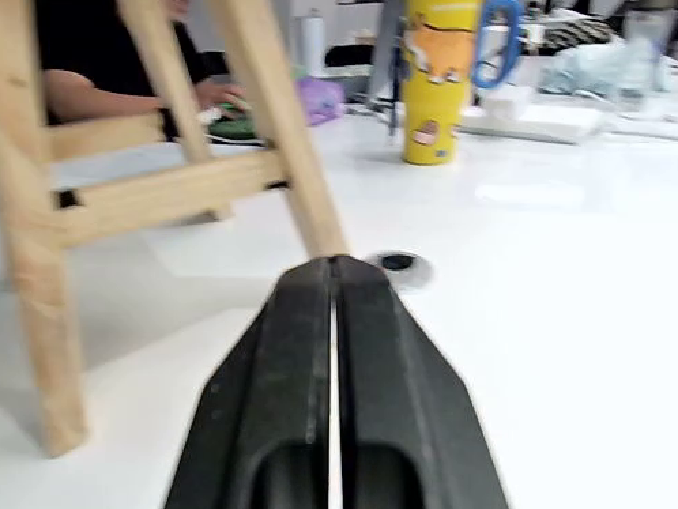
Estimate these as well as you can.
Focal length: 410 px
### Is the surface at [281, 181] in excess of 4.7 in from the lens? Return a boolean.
True

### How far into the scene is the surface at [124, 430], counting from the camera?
The surface at [124, 430] sits about 7.8 in away.

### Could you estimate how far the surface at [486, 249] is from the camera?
It's about 13.5 in away.

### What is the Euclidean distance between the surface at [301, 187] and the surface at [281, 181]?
roughly 0.4 in

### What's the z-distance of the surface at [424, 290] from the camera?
Around 11.7 in.

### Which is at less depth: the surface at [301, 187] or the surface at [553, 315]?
Looks like the surface at [301, 187].

